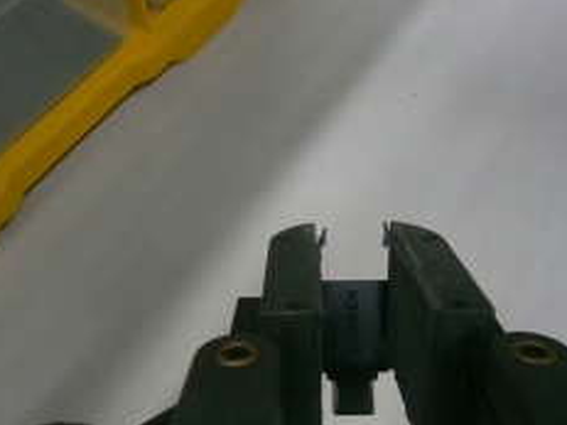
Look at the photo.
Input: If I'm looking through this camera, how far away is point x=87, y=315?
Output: 22 centimeters
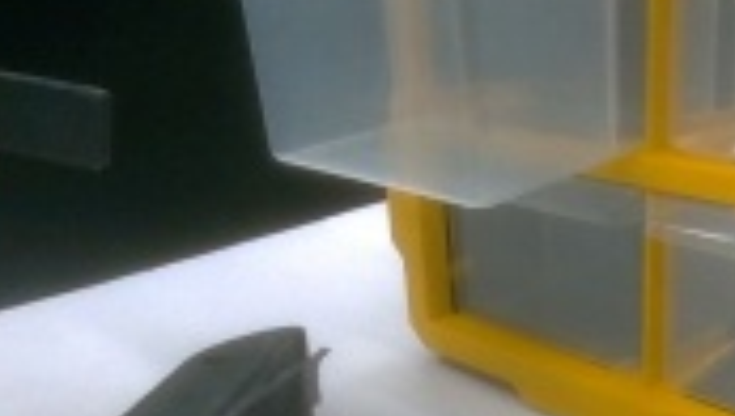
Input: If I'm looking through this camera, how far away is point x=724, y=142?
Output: 30 centimeters
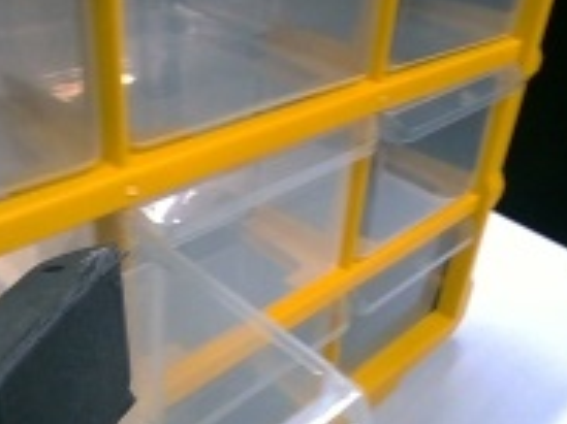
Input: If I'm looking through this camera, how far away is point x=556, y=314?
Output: 50 centimeters
